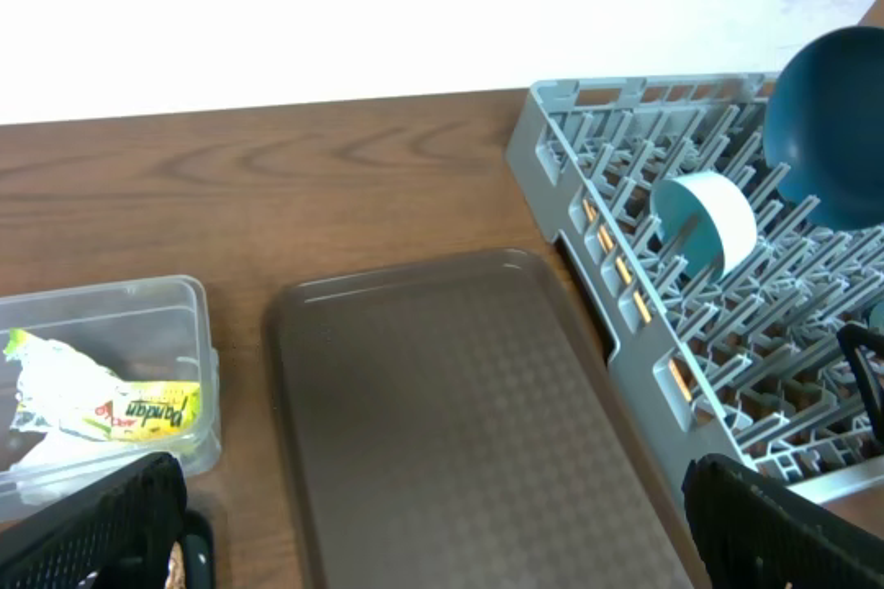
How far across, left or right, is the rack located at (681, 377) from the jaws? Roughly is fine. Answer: 216 millimetres to the right
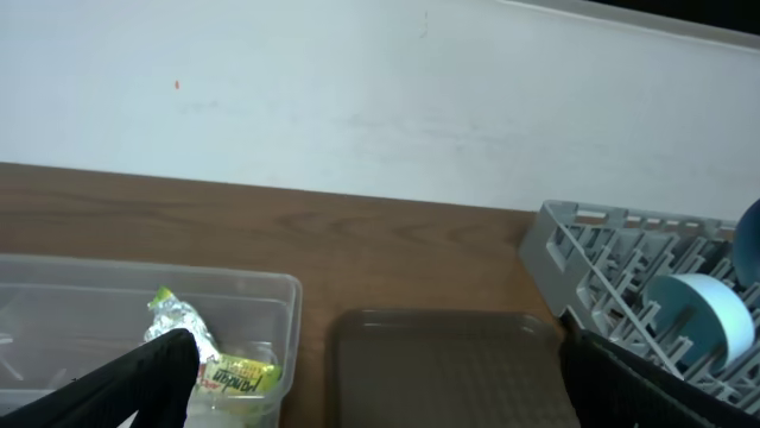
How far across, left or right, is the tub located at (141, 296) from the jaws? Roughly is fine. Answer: 238 millimetres to the left
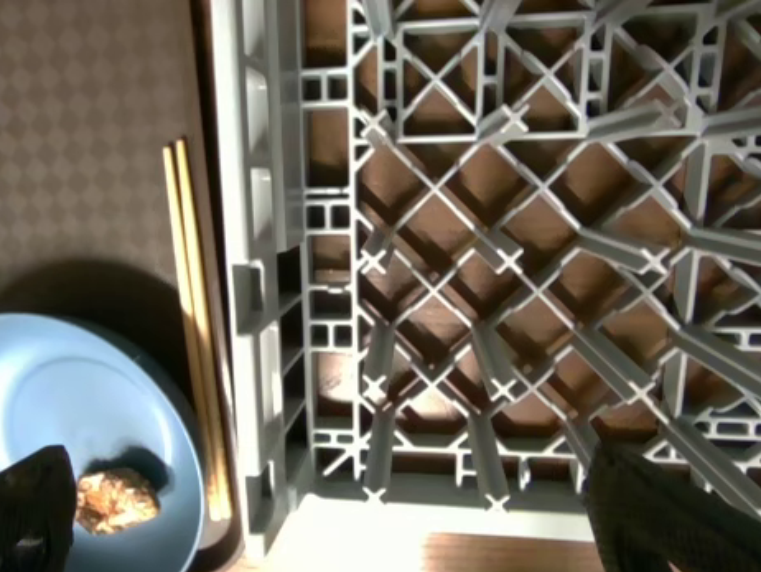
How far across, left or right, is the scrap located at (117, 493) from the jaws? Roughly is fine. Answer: 138 millimetres to the left
